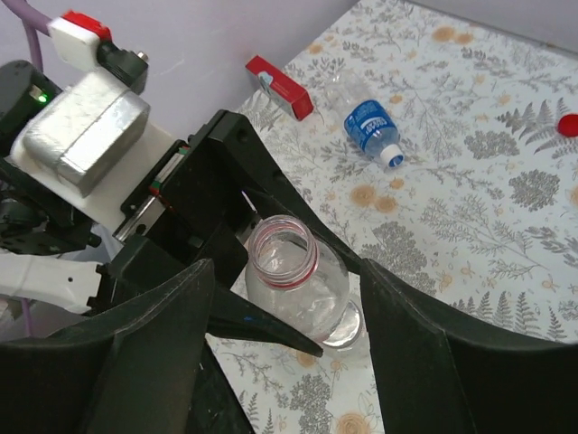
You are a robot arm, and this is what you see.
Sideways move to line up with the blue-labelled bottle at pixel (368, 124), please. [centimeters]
right 12.0

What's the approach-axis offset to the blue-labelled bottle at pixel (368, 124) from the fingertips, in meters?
0.383

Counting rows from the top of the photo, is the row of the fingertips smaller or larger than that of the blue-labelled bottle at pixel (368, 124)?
larger

